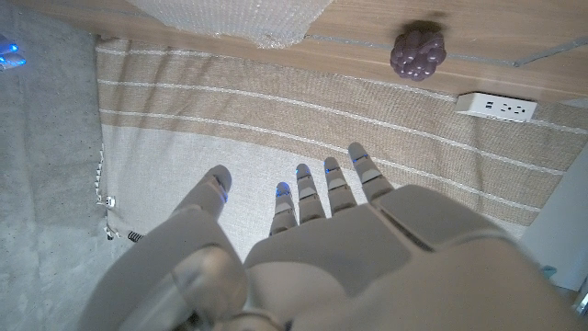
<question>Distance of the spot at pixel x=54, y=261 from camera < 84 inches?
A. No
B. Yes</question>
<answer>B. Yes</answer>
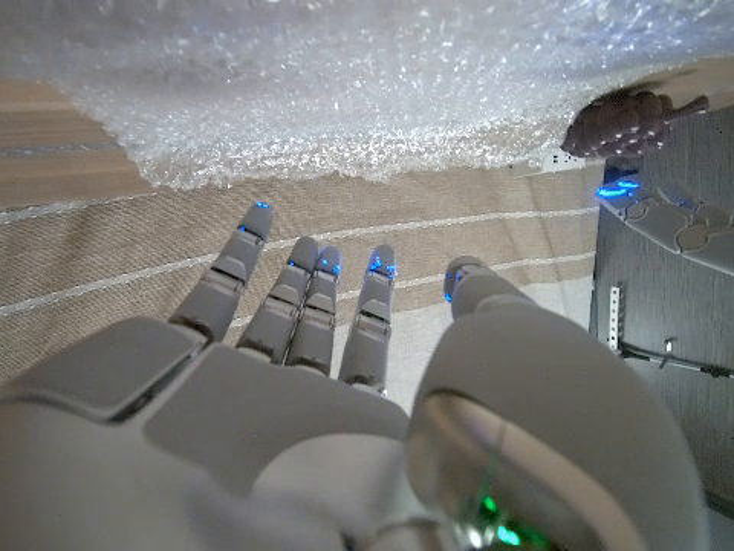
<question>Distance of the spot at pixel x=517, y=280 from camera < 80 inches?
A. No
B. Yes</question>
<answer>B. Yes</answer>
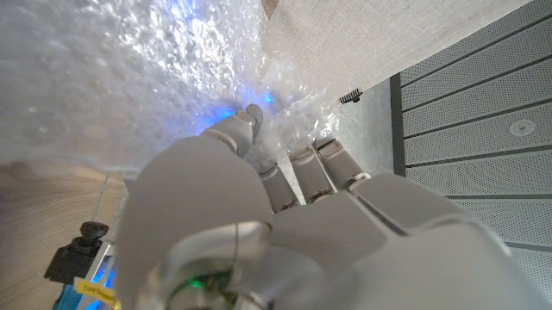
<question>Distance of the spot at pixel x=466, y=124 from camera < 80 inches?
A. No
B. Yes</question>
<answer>B. Yes</answer>
